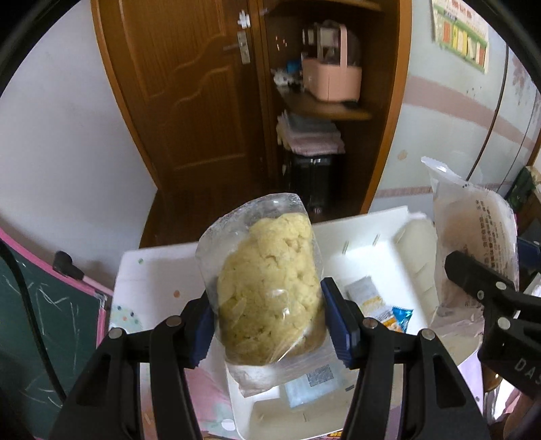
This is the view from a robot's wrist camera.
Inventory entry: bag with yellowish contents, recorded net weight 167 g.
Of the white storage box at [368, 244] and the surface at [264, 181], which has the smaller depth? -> Closer: the white storage box at [368, 244]
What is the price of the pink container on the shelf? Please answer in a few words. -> The photo cannot show that.
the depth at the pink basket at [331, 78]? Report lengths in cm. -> 56.1 cm.
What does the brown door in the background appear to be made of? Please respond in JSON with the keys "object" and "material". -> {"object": "brown door", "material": "wood"}
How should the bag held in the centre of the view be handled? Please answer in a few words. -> Grip gently; avoid crushing the contents.
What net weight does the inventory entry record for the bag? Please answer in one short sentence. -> The recorded net weight is 167 g.
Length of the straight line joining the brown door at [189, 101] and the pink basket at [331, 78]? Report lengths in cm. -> Around 81.6 cm.
